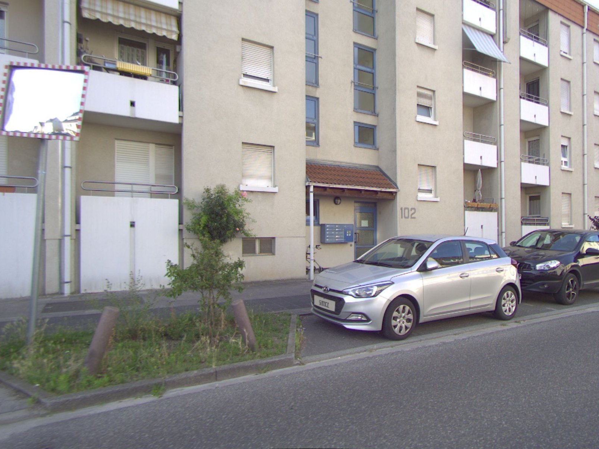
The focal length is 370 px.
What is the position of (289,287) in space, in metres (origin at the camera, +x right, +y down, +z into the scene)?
(-0.23, 1.50, 9.09)

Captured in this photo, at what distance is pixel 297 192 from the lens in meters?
10.9

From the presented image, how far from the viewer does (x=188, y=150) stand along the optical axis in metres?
9.43

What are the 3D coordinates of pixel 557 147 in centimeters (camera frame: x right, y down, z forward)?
(1294, -372, 1806)

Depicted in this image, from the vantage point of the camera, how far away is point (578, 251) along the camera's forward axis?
803 cm

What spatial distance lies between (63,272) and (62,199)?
1.50 m

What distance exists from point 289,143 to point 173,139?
3.25 metres

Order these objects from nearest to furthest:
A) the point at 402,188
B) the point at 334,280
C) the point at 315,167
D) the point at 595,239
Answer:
the point at 334,280, the point at 595,239, the point at 315,167, the point at 402,188

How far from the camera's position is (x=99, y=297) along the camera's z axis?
7.99 m

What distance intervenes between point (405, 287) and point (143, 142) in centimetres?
814

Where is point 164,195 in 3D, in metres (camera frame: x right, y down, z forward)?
(-3.72, -0.78, 10.31)

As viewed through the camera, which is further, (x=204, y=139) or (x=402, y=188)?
(x=402, y=188)

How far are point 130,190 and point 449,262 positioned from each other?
8.11 meters

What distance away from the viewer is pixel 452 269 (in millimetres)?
5864

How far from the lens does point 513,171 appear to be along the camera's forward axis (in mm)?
16121

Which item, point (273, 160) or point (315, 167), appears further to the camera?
point (315, 167)

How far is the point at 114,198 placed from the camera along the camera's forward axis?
339 inches

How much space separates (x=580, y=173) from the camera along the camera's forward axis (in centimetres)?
1888

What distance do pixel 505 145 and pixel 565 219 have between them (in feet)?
20.1

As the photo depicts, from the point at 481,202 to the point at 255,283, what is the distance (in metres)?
10.2

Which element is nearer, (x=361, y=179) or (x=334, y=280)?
(x=334, y=280)

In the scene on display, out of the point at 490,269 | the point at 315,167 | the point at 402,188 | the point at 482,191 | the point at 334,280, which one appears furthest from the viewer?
the point at 482,191

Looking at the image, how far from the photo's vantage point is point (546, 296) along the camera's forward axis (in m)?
8.45
